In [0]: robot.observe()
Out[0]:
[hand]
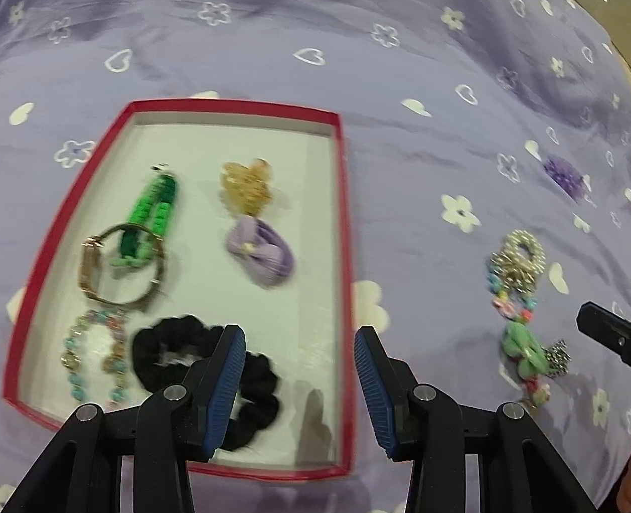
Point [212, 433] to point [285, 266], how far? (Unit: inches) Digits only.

5.5

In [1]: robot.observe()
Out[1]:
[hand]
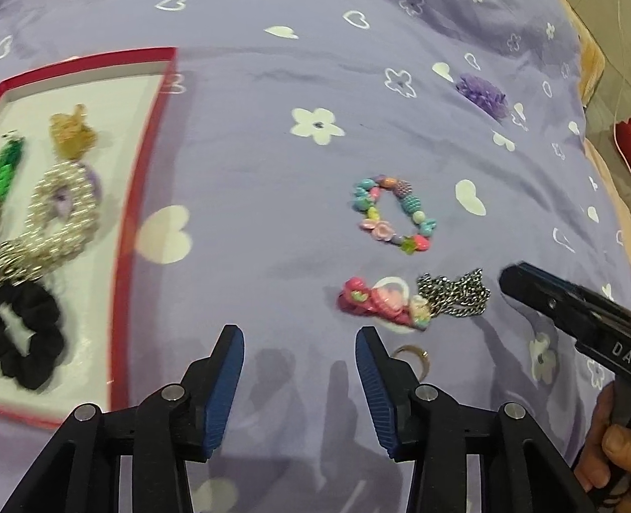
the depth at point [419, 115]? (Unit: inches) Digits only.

11.1

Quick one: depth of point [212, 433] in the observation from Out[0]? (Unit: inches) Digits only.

2.7

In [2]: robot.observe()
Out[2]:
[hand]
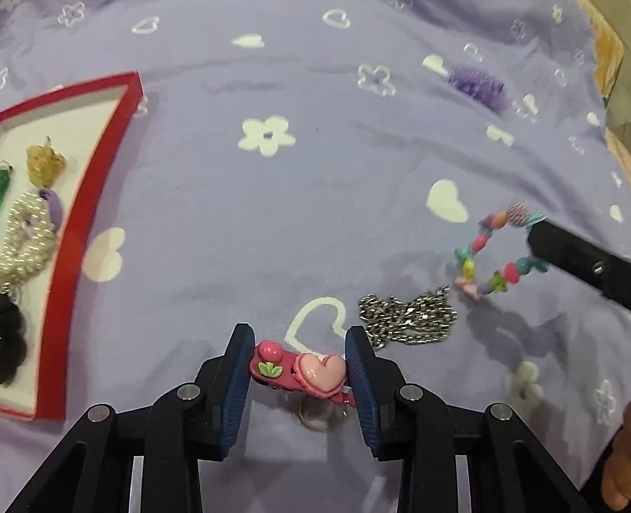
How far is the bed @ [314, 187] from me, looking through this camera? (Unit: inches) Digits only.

8.1

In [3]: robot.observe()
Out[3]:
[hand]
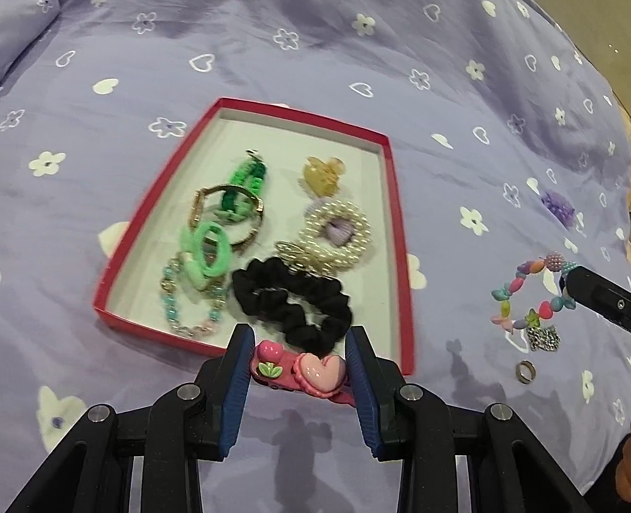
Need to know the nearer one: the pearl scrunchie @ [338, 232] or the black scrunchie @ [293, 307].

black scrunchie

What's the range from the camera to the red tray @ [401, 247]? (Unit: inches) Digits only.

10.1

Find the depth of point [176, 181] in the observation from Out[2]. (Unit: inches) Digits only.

7.6

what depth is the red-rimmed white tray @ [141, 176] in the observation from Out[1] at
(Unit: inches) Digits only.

6.3

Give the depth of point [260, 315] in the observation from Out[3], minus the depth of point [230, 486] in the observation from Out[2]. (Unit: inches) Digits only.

3.6

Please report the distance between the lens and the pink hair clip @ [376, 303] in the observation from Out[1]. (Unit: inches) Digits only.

6.6

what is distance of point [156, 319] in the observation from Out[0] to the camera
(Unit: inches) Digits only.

6.9

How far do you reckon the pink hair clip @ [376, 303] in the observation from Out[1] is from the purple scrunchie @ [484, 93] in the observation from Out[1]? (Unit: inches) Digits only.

13.6

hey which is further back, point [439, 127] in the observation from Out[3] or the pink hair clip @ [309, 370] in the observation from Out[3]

point [439, 127] in the observation from Out[3]

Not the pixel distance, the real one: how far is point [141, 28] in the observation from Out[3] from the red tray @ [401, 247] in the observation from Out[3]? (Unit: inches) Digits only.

19.8

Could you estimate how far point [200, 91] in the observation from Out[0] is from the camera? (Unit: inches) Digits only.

11.2

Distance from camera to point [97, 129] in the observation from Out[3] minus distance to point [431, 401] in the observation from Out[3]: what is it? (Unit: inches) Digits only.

7.3

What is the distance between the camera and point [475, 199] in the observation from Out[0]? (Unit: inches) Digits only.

11.1

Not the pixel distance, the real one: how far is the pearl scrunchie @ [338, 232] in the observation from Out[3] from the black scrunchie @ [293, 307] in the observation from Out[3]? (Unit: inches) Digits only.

3.4

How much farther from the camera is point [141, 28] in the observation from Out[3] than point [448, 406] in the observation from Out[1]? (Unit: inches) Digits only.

10.4

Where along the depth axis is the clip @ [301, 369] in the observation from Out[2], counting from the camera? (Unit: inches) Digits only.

4.3

